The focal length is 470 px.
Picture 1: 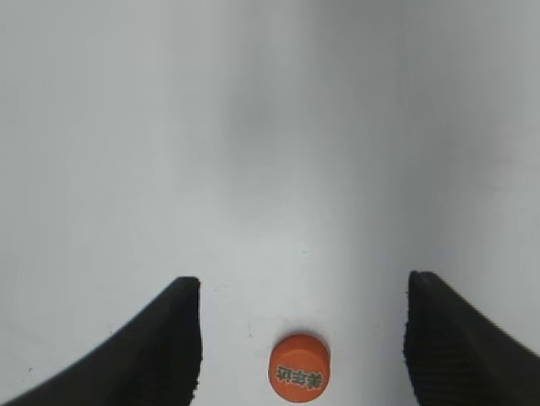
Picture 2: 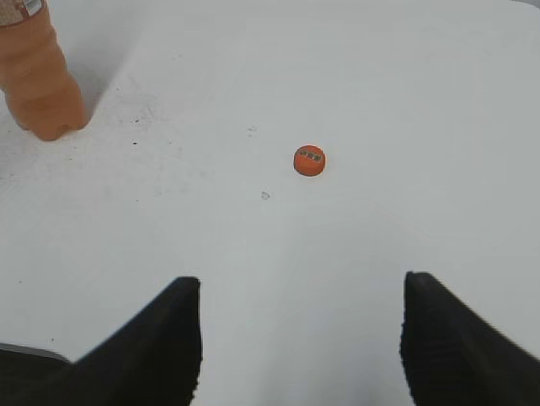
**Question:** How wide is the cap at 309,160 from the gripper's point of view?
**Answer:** 1.1 in.

